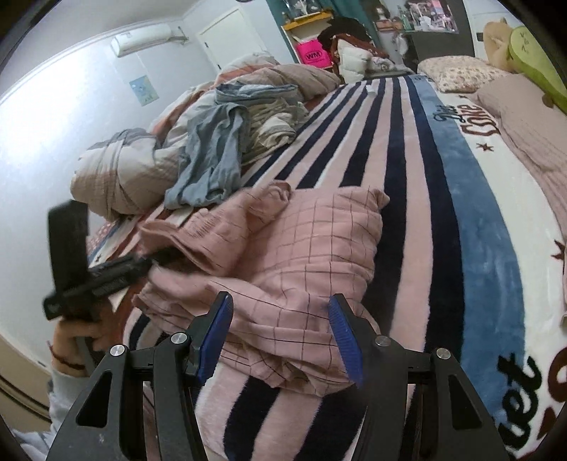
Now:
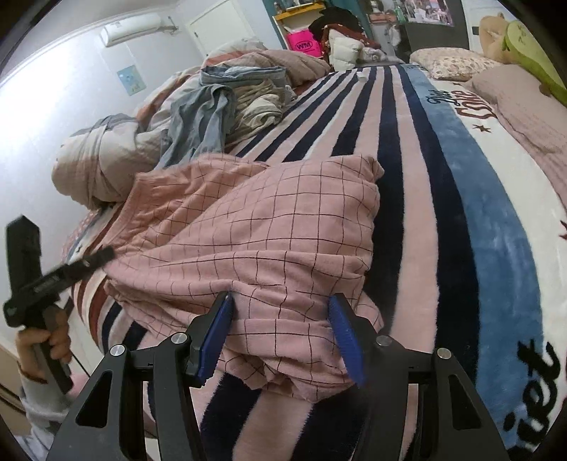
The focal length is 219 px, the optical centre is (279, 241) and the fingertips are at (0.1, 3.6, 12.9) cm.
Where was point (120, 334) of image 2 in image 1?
[149, 343]
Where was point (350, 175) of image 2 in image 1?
[357, 207]
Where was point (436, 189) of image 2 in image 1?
[435, 216]
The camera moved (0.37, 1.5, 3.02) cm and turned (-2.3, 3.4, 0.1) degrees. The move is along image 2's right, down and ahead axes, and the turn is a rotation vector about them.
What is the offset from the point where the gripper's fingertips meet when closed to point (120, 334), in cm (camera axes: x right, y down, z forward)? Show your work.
Match in image 1: (149, 343)
Lens distortion: too large to triangulate
Depth by eye ≈ 18.4 cm
Right of the camera ≈ -18.2 cm
Down from the camera ≈ 10.7 cm
Offset = (right, down, depth) - fingertips = (-18.2, 10.7, 18.4) - (0.1, 3.6, 12.9) = (-18.3, 7.1, 5.5) cm
If I closed now, would that point be between the fingertips? no
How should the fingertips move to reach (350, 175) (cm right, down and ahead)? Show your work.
Match in image 1: (357, 207)
Lens distortion: too large to triangulate
Depth by eye ≈ 14.5 cm
Right of the camera ≈ 5.1 cm
Down from the camera ≈ -4.7 cm
Offset = (right, down, depth) - fingertips = (5.1, -4.7, 14.5) - (0.1, 3.6, 12.9) = (5.0, -8.3, 1.6) cm
If I closed now, would that point be between the fingertips? no
